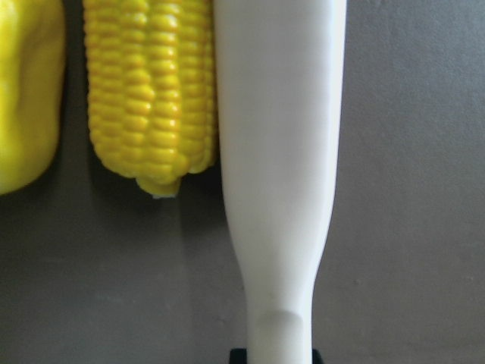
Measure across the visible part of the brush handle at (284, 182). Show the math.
True size ≈ 3.8 cm
Endpoints: (223, 182), (334, 182)
Size in pixels = 334 − 223 = 111 px
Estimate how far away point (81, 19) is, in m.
0.14
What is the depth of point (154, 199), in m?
0.17
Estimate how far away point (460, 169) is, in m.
0.19
